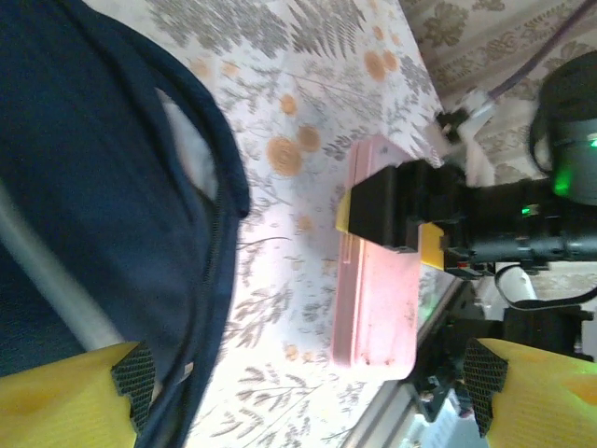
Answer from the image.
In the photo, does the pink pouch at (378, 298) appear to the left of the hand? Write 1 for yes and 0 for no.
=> 0
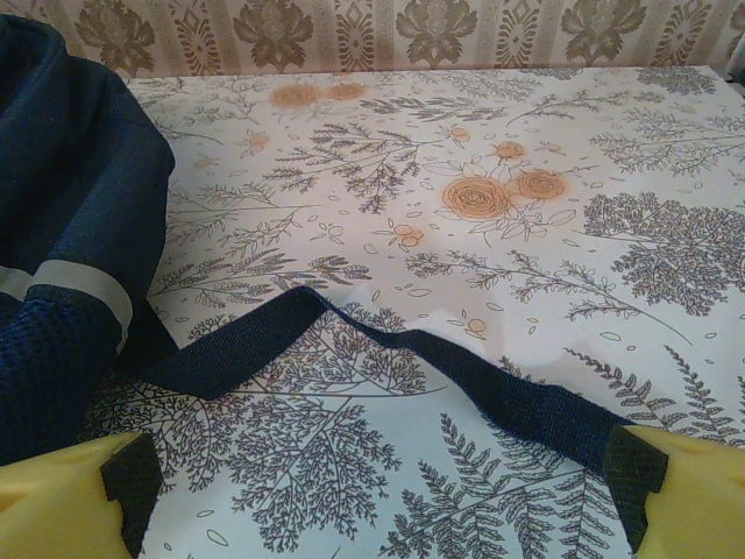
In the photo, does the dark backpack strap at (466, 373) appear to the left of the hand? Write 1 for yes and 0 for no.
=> 0
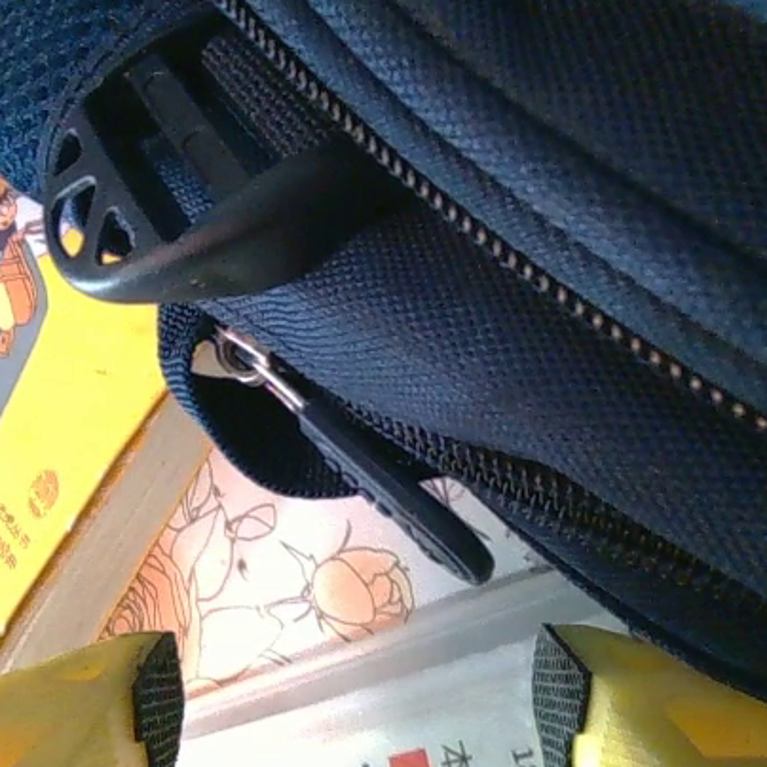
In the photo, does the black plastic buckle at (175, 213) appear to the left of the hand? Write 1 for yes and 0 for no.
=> 1
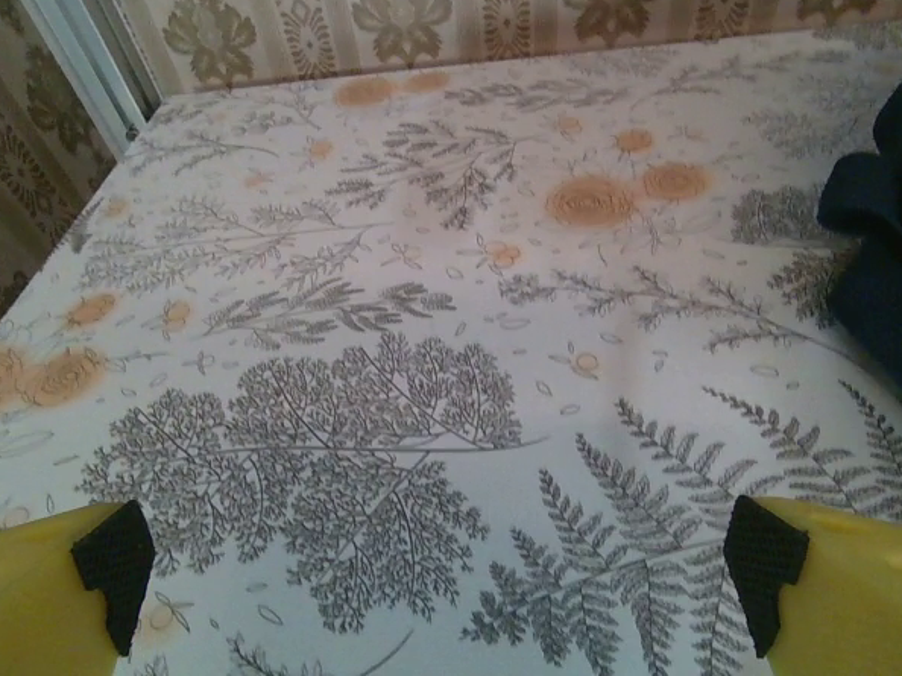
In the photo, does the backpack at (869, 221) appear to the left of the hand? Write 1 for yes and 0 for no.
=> 0
